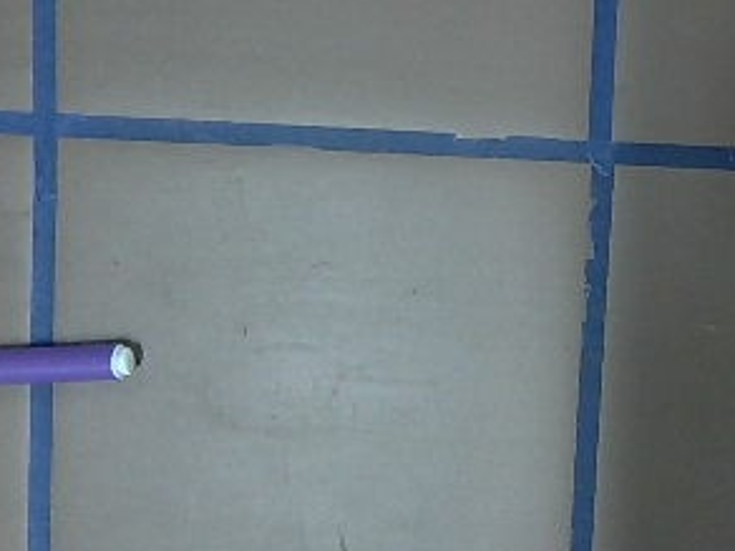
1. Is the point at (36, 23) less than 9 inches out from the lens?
No
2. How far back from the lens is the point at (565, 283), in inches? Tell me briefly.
Around 19.7 inches.
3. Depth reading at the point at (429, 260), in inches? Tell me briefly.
Somewhere near 20.0 inches.
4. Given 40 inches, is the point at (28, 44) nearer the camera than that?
Yes
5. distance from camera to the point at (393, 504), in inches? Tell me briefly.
Looks like 20.8 inches.
